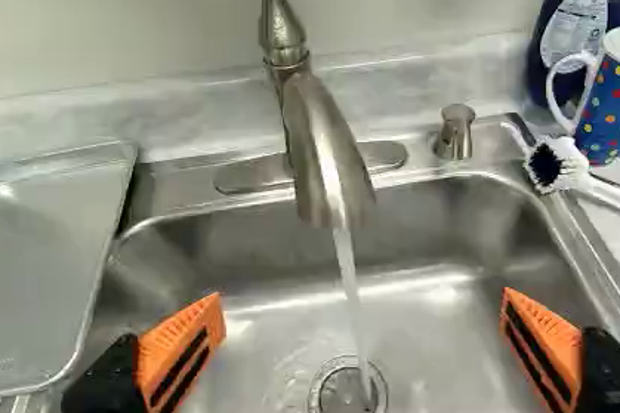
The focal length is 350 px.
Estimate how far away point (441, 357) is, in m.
0.53
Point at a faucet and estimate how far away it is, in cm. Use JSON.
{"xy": [330, 173], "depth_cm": 21.4}
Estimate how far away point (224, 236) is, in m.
0.48
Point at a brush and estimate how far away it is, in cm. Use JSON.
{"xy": [557, 168], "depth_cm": 40.0}
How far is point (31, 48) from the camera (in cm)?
40.6
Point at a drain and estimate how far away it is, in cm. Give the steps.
Location: (339, 412)
Edge pixels: (310, 399), (385, 399)
Span in pixels = 385 - 310 = 75 px
Actual span ≈ 10.9 cm
Distance from the camera = focal length · actual span / span in pixels = 350 · 10.9 / 75 = 50.9 cm
